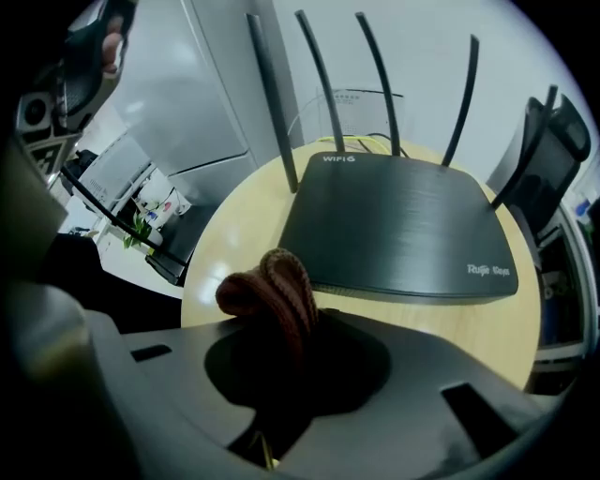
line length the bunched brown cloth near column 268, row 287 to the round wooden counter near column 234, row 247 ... 120 mm
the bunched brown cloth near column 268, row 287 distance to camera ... 81 mm
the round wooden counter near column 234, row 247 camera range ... 178 mm
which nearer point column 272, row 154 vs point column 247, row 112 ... point column 247, row 112
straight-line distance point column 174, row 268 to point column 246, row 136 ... 562 mm
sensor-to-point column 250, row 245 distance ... 176 mm
